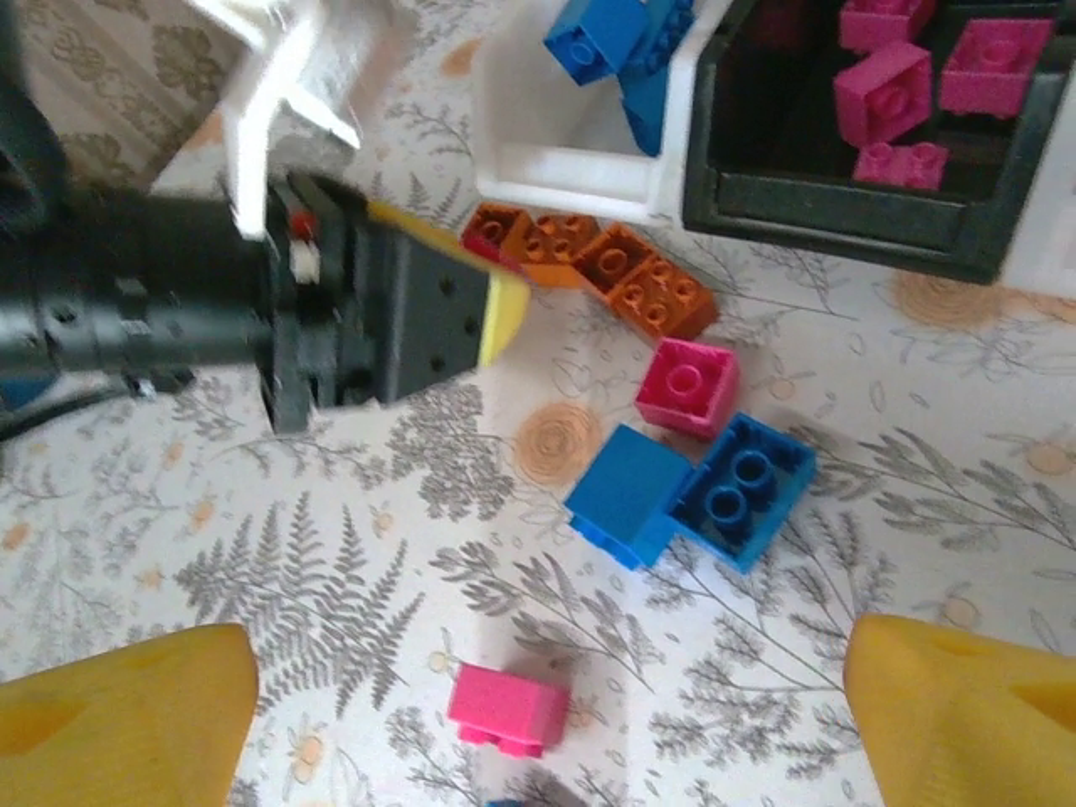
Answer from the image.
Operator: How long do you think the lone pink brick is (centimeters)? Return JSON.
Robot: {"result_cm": 4}
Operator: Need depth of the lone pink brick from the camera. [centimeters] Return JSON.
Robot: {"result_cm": 22}
